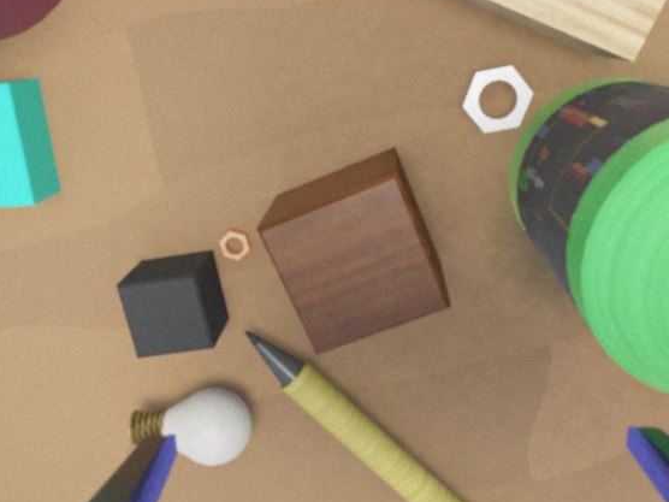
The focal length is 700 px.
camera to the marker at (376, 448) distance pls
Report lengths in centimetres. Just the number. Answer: 26.3
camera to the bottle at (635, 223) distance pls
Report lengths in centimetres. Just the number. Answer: 14.1
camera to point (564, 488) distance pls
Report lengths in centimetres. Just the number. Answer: 27.9
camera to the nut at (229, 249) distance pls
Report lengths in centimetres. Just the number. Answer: 25.3
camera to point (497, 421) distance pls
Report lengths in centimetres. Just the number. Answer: 27.1
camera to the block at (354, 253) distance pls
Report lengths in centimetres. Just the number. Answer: 20.6
